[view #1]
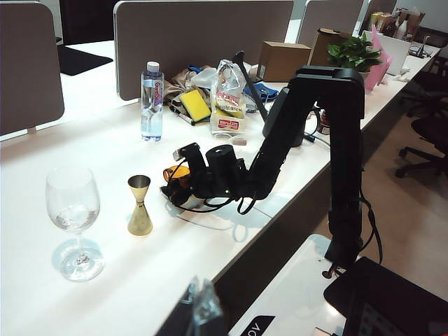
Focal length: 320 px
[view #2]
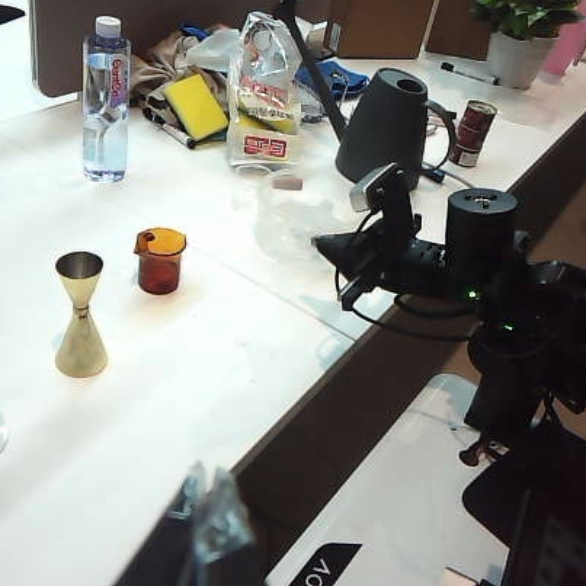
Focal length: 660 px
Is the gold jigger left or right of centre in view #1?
left
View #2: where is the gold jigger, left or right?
left
